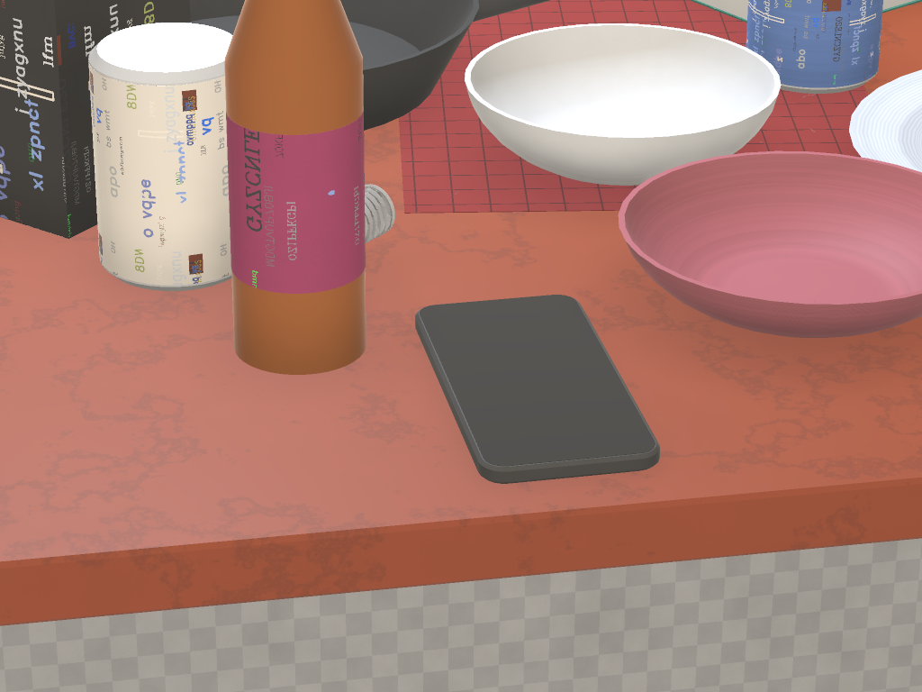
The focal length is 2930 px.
Q: Report the depth value at the phone at pixel x=534, y=389. (in meters) Roughly is fine.
A: Roughly 1.3 m.
Q: Let me check the distance from the bowl at pixel x=620, y=98 to the phone at pixel x=534, y=389. (in meters) Roughly is fine.
A: Roughly 0.3 m.
Q: What distance separates the bowl at pixel x=620, y=98 from the camera? (in meters) Roughly is fine.
A: 1.6 m from the camera.
Q: Is it more than 3 m from the camera to point x=126, y=275?
A: No
